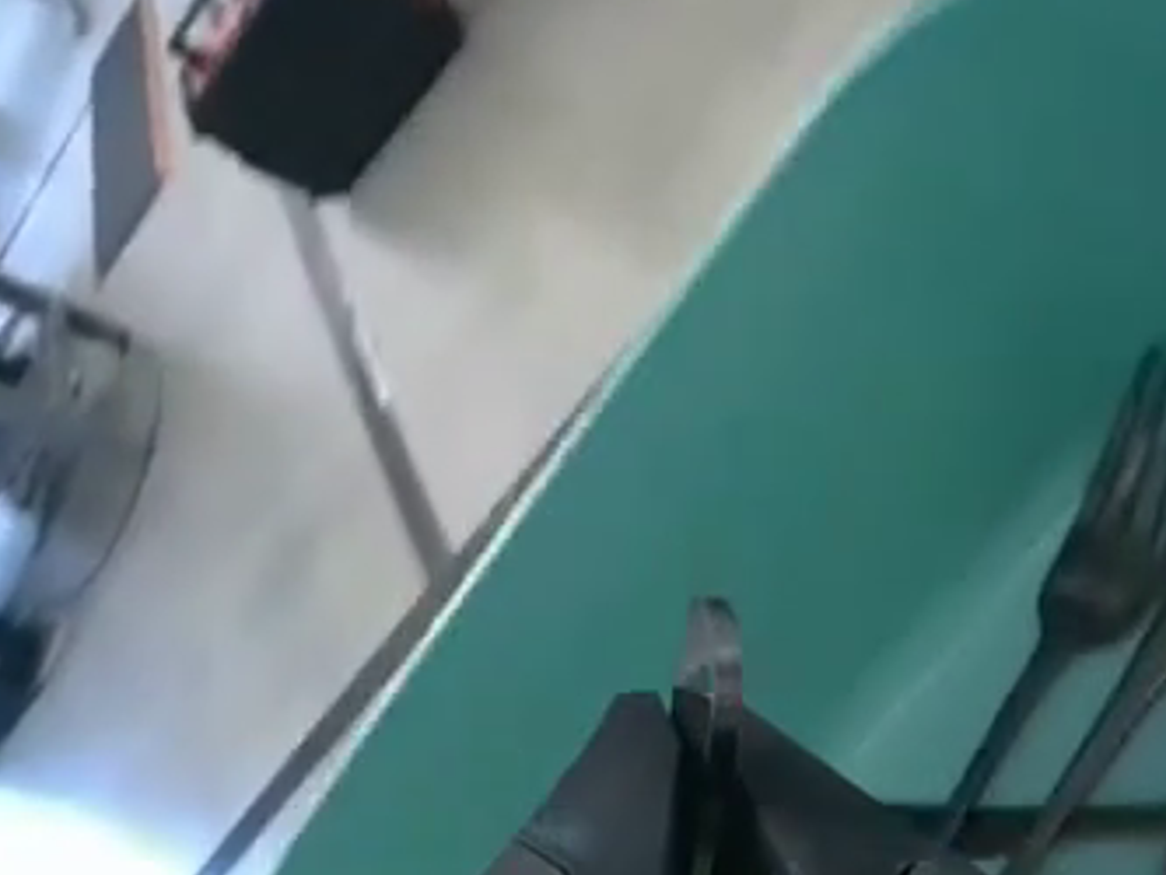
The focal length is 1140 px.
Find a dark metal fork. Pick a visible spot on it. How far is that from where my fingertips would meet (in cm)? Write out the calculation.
Where the fingertips would meet: pixel (689, 747), depth: about 11.0 cm
Dark metal fork: pixel (1108, 579), depth: about 25.0 cm
Ahead = object depth - fingertip depth = 25.0 - 11.0 = 14.0 cm
Right of the fingertips: about 10.6 cm
Down from the fingertips: about -1.2 cm
Total distance = sqrt(ahead^2 + right^2 + down^2) = sqrt(14.0^2 + 10.6^2 + (-1.2)^2) = 17.6 cm
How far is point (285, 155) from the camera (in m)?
2.337
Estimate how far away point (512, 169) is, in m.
2.082
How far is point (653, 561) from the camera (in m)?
0.236
